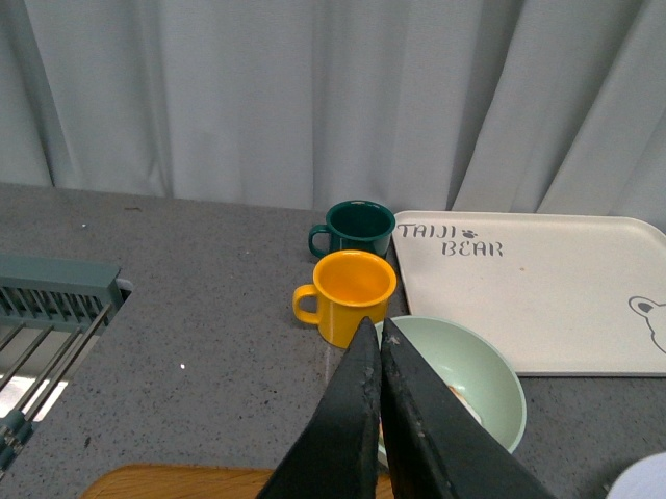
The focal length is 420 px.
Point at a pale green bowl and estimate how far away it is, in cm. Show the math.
Position in the image: (486, 374)
Edges: (428, 317), (524, 428)
Size in pixels = √((524 − 428)² + (428 − 317)²) = 147 px
True size ≈ 11.1 cm
Depth = focal length × true size ÷ size in pixels = 420 × 11.1 ÷ 147 = 31.7 cm
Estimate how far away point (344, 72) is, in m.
0.49
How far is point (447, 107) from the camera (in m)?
0.49
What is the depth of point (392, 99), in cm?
49.9
